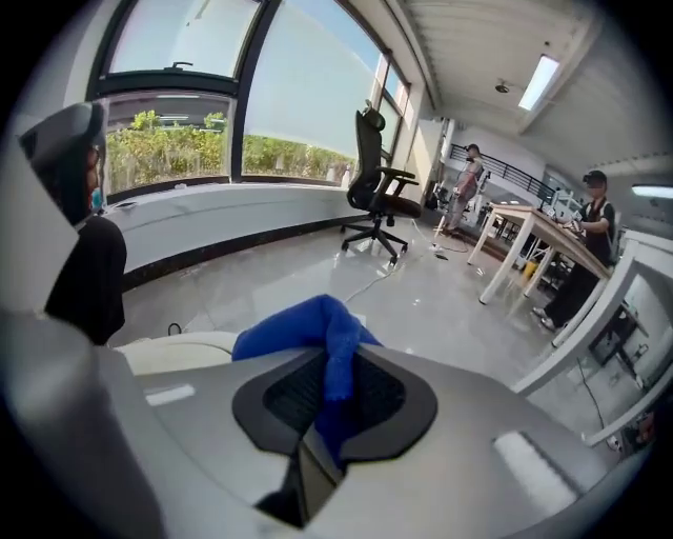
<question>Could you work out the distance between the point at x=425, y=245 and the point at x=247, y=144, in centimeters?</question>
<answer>Looks like 194.6 centimeters.</answer>
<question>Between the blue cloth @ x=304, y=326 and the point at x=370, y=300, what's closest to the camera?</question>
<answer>Pretty sure it's the blue cloth @ x=304, y=326.</answer>
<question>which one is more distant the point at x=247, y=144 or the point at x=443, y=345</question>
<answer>The point at x=247, y=144 is further away.</answer>
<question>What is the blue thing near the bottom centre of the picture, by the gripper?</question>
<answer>A blue cloth</answer>
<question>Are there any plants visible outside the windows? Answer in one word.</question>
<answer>Yes</answer>
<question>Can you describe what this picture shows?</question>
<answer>A fisheye view from a gripper holding something blue in a bright room with large windows, a shiny floor, furniture and two people in the background.</answer>
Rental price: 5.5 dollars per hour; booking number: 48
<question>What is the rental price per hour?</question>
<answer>5.5 dollars</answer>
